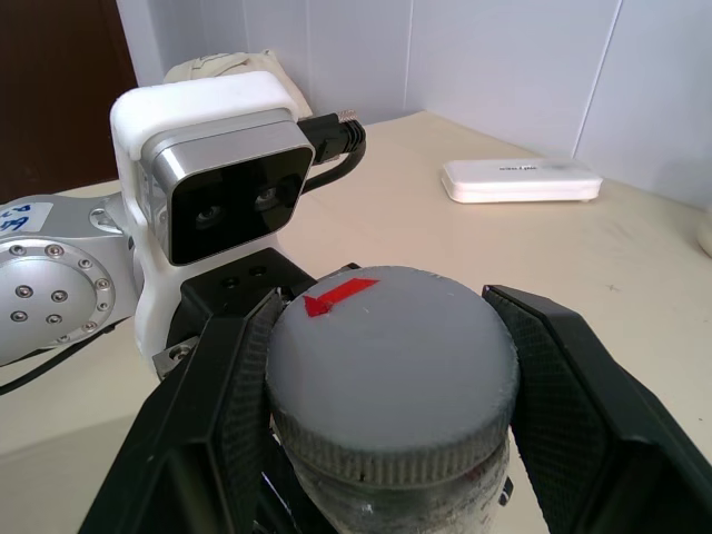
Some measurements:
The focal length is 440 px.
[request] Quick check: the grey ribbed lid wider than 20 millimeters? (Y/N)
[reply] Y
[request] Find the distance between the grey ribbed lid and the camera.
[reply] ~78 millimeters
